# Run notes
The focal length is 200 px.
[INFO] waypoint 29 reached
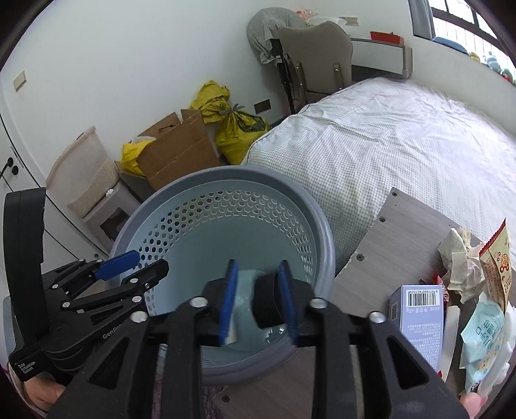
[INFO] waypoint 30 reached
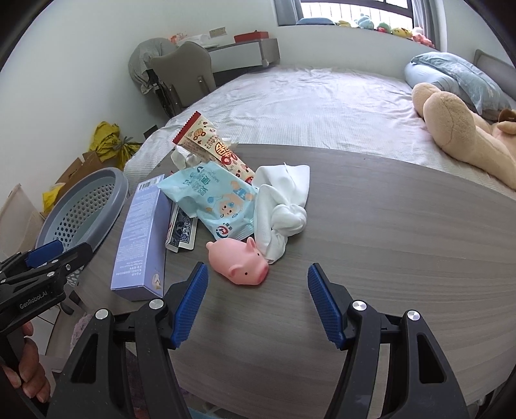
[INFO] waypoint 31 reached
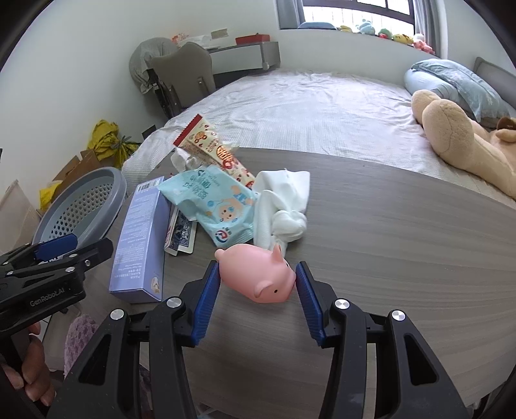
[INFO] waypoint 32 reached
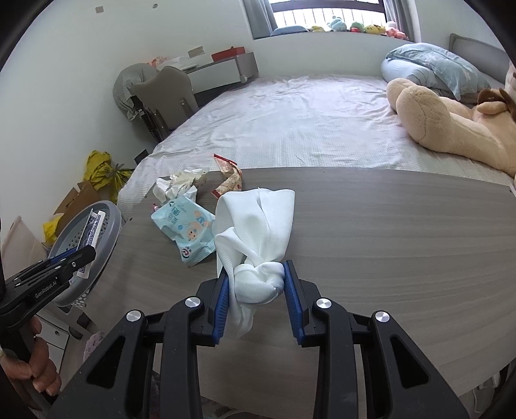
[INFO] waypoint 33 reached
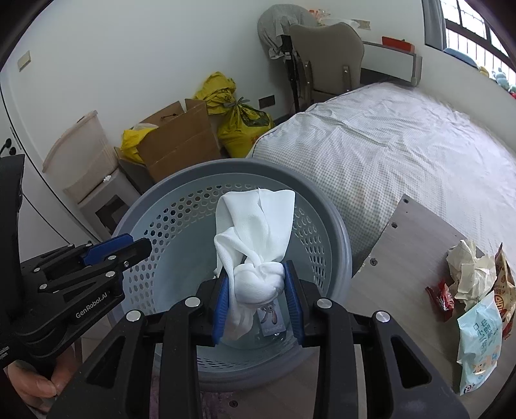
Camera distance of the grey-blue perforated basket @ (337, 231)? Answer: 16.9 centimeters
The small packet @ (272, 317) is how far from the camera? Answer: 32.2 centimeters
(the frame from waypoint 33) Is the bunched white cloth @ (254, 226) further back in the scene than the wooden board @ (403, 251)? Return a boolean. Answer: false
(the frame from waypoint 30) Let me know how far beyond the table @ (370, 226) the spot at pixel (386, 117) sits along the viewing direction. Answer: 34.1 centimeters
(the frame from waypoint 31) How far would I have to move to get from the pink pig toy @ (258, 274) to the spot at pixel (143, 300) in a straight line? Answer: 11.8 centimeters
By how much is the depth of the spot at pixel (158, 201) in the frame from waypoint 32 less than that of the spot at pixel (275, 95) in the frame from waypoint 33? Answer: 108.9 centimeters
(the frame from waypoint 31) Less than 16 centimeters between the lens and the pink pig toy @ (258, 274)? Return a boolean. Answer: true
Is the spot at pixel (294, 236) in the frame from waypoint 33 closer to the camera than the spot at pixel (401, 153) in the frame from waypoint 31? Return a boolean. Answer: true
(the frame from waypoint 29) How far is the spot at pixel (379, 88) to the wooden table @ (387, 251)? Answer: 97.6 centimeters
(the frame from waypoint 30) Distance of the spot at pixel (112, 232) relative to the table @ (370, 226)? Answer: 31.7 centimeters
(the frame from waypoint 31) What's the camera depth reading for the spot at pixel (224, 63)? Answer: 108.0 centimeters
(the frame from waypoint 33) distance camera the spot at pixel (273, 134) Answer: 54.4 centimeters
